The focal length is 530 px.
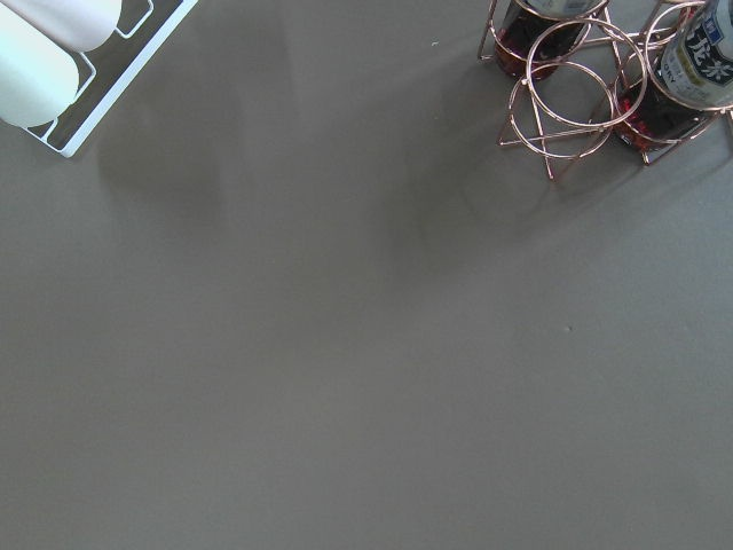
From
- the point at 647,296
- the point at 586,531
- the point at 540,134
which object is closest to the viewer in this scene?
the point at 586,531

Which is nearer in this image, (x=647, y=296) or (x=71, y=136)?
(x=647, y=296)

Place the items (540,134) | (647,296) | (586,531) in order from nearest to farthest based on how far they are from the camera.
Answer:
(586,531)
(647,296)
(540,134)

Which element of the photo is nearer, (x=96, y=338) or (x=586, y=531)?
(x=586, y=531)

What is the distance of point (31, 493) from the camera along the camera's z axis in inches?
17.89

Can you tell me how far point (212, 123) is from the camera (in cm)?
50.9

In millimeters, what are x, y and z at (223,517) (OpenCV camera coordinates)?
(-120, 200, 445)

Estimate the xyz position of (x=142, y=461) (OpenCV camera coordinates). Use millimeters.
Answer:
(-192, 157, 456)

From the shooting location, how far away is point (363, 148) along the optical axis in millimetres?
499

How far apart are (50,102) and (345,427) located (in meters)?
0.355

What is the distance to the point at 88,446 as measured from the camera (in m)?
0.460

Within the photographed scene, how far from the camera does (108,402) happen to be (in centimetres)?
46.6

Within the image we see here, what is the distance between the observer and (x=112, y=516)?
1.472 feet

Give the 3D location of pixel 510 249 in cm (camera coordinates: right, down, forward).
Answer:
(12.8, -2.6, 47.6)

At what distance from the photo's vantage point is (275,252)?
484mm

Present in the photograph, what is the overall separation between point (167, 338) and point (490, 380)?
28.6 centimetres

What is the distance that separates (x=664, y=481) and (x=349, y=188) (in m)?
0.365

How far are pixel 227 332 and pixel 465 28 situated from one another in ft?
1.205

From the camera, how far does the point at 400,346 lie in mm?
464

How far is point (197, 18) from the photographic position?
53.0 centimetres

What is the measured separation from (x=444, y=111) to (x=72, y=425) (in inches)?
17.25

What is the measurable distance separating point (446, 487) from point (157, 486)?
24.3 centimetres

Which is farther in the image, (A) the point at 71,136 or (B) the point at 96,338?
(A) the point at 71,136
